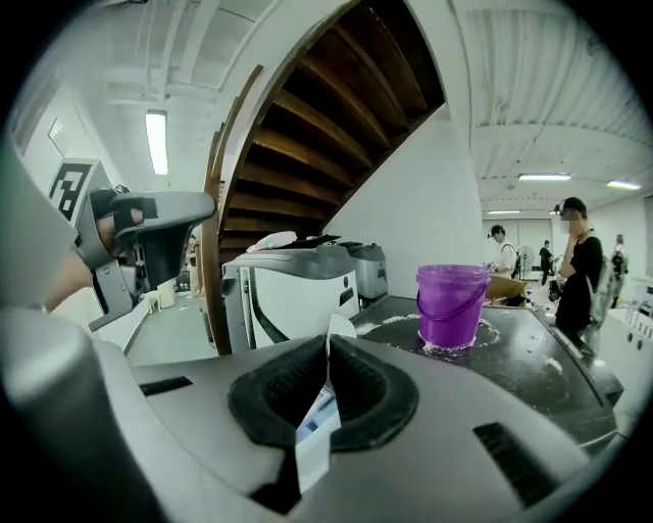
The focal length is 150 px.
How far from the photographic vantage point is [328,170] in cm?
129.2

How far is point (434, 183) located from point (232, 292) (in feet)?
5.95

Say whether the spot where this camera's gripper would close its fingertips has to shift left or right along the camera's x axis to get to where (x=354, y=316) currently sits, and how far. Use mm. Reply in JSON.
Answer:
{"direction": "right", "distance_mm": 89}

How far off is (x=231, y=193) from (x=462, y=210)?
1970 millimetres

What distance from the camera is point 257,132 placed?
0.77m

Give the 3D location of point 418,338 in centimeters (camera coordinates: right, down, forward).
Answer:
(21.5, 18.9, 31.7)

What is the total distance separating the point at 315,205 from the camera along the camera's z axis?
1822 mm

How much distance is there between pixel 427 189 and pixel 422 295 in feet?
4.66

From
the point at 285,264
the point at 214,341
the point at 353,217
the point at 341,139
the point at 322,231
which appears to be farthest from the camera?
the point at 322,231

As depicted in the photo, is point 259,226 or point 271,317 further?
point 259,226

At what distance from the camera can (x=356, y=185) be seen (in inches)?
65.08

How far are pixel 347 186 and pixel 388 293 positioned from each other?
1282 mm

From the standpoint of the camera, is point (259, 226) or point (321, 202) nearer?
point (259, 226)

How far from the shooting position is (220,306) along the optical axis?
1.29 meters

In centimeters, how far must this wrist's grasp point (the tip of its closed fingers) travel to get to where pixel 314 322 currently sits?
47.7

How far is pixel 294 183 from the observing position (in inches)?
51.04

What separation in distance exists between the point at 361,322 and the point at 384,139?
1.59 metres

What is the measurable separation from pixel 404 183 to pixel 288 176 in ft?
3.72

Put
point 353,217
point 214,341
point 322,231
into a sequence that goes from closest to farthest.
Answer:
point 214,341 → point 353,217 → point 322,231

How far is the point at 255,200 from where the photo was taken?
126.5 cm

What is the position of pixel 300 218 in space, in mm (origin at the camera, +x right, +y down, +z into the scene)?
(-335, -489, 1736)

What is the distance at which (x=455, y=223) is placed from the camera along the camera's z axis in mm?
1166

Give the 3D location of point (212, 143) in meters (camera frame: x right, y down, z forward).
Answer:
(-1.171, -1.173, 1.101)

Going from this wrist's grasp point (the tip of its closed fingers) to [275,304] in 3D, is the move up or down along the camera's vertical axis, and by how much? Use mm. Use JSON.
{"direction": "down", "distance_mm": 115}

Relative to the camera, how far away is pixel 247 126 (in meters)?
0.73

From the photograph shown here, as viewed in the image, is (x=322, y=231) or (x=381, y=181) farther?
(x=322, y=231)

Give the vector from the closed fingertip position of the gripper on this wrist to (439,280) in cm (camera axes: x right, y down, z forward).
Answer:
(22.0, -1.4, 15.4)
